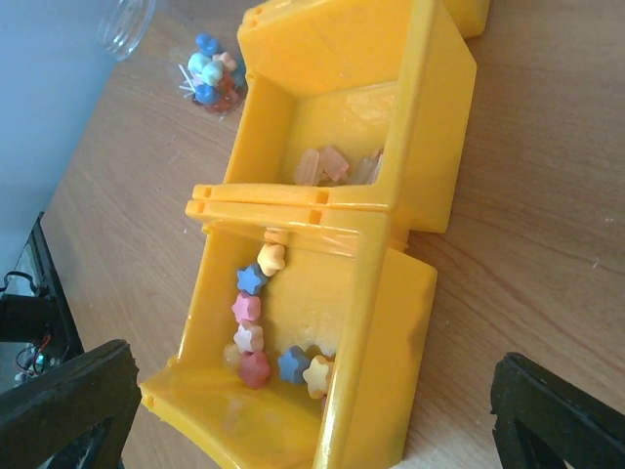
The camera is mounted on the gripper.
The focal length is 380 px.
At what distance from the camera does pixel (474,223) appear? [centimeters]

Depth: 20.0 cm.

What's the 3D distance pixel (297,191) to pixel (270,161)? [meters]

About 0.129 m apart.

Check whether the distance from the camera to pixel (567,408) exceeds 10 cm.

nope

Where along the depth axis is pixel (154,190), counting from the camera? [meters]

Depth: 0.445 m.

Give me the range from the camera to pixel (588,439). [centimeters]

Its depth is about 6.1 cm.

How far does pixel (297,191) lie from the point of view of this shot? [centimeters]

Somewhere near 17.8 cm.

